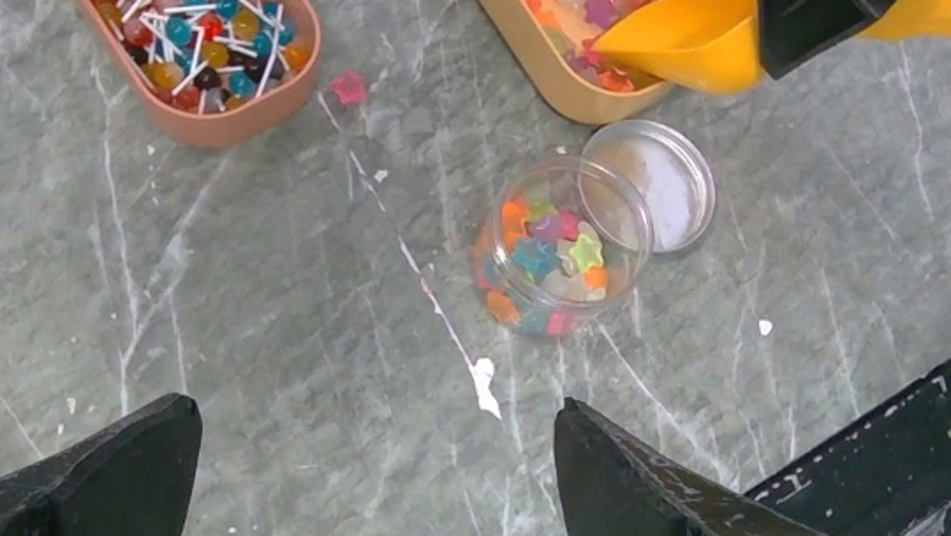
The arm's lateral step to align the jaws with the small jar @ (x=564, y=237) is 9 centimeters to the right.
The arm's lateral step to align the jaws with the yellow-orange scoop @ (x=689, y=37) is 15 centimeters to the right.
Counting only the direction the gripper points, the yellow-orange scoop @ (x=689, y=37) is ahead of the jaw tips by 28 centimeters.
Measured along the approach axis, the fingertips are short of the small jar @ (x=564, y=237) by 23 centimeters.
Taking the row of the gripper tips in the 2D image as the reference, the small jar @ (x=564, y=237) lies above it.
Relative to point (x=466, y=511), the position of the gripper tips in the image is higher.
